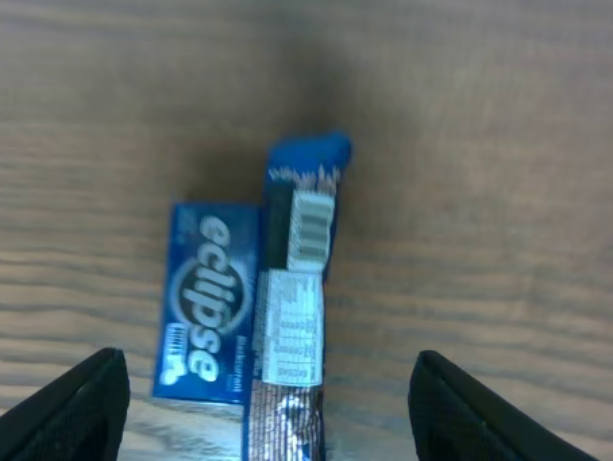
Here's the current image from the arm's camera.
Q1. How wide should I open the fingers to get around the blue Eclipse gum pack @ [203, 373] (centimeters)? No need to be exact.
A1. Maybe 3 centimeters.

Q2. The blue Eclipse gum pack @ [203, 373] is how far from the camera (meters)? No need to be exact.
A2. That's 0.16 meters.

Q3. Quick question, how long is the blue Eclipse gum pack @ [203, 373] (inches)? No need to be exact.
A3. That's around 3 inches.

